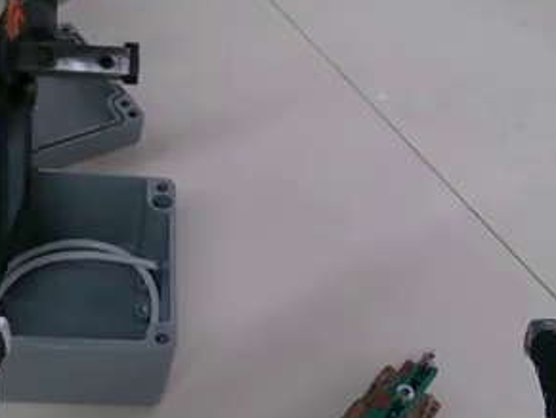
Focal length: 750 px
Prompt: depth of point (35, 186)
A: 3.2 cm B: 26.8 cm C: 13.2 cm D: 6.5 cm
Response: B

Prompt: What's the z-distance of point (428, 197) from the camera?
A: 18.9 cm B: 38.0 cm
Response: B

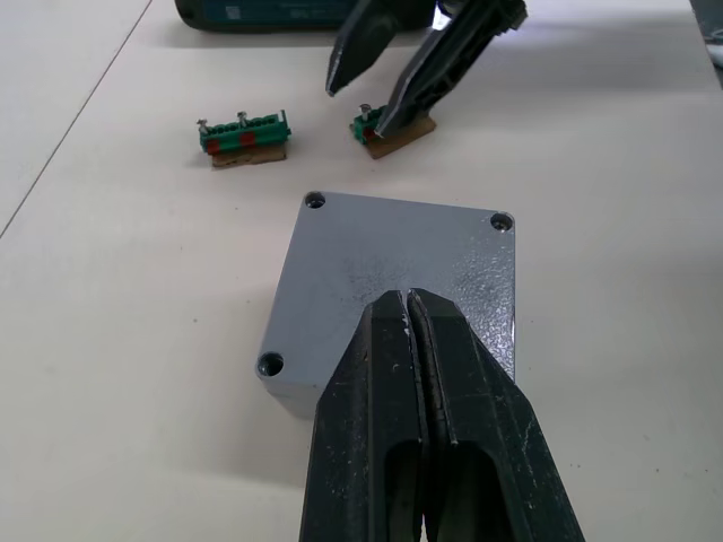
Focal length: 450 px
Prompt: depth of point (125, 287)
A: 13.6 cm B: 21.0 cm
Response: B

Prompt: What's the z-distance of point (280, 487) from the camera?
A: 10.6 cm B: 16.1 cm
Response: B

